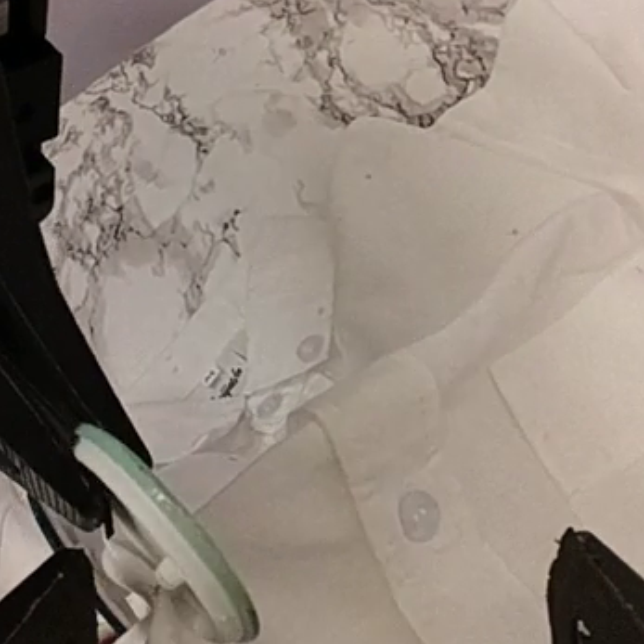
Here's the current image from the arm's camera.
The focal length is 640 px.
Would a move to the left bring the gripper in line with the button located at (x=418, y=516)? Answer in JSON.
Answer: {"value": false}
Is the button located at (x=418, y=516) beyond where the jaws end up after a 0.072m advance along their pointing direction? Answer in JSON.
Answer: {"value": true}
